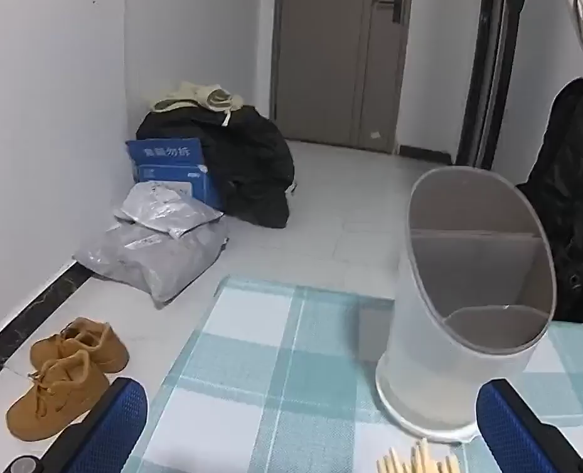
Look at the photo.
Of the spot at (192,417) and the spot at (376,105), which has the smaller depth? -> the spot at (192,417)
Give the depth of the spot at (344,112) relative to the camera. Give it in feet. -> 8.1 feet
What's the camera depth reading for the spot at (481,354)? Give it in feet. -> 0.6 feet
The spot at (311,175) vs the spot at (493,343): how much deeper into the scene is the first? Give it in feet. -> 5.9 feet
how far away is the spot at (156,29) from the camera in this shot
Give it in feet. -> 4.1 feet
